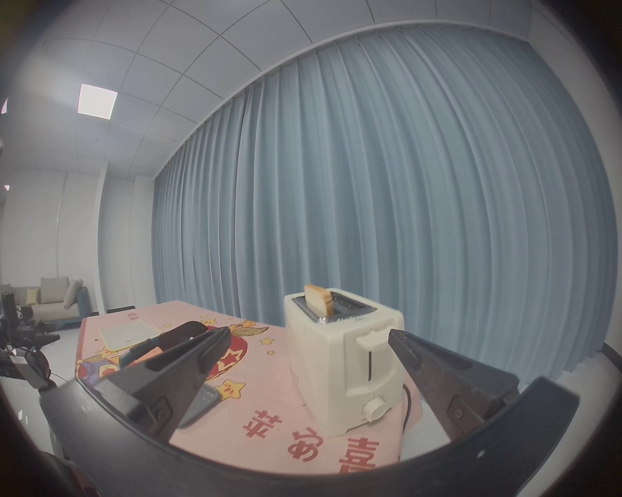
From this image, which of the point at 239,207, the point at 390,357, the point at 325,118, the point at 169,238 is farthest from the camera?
the point at 169,238

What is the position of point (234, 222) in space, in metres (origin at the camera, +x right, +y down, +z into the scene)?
(-0.619, -0.215, 1.297)

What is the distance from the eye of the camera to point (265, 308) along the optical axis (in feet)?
3.79

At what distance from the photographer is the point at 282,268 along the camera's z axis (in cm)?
106.7

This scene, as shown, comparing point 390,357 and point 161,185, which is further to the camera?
point 161,185

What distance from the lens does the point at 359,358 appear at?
0.16 metres

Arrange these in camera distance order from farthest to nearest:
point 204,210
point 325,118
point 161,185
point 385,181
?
1. point 161,185
2. point 204,210
3. point 325,118
4. point 385,181

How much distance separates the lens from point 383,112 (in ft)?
2.52

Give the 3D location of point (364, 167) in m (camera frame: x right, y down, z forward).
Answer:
(0.290, -0.436, 0.825)

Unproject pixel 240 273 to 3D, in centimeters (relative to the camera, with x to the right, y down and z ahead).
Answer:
(-53.7, 19.7, 123.0)

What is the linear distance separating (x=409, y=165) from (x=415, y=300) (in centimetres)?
68.2

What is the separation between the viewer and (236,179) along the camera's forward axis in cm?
129.8

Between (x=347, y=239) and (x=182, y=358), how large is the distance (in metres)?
0.88

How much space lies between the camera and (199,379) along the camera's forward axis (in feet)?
0.20

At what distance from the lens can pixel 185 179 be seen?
187.9 centimetres

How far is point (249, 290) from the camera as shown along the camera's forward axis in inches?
48.35

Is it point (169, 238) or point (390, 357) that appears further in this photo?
point (169, 238)

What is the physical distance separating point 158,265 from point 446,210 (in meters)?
3.92

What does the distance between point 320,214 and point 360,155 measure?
405mm

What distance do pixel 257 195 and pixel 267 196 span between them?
0.08m

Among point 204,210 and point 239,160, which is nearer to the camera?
point 239,160

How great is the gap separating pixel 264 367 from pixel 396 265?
0.74m

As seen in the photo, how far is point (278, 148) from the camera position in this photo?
1.09 m
